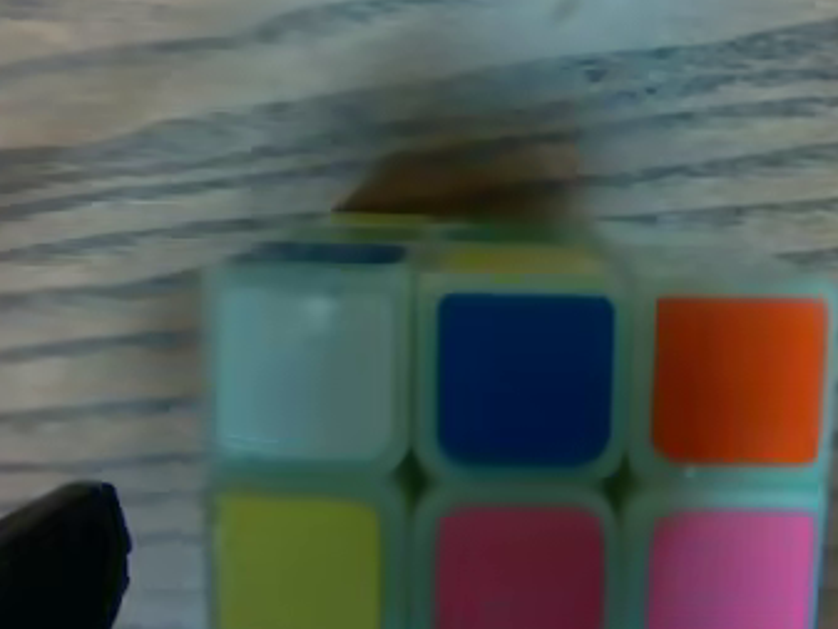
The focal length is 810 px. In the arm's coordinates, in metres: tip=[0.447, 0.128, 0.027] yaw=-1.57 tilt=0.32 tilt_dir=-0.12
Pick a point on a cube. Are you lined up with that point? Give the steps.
Cube: pixel (520, 451)
Spot straight below the gripper: (491, 531)
Error right in the image: about 0.002 m
Error up in the image: about 0.019 m
Image right, in the arm's axes = (cos(yaw), sin(yaw)) = (cos(-1.57), sin(-1.57)) = (0.001, -1.000)
Image up, in the arm's axes = (-sin(yaw), cos(yaw)) = (1.000, 0.001)
Move = error right * image right + error up * image up = 0.002 * (0.001, -1.000) + 0.019 * (1.000, 0.001) = (0.019, -0.002) m
New position = tip + move = (0.447, 0.128) + (0.019, -0.002) = (0.466, 0.126) m
Distance to move = sqrt(0.019^2 + (-0.002)^2) = 0.019 m
Lined up (within 0.02 m)? 0.019 < 0.02, so yes
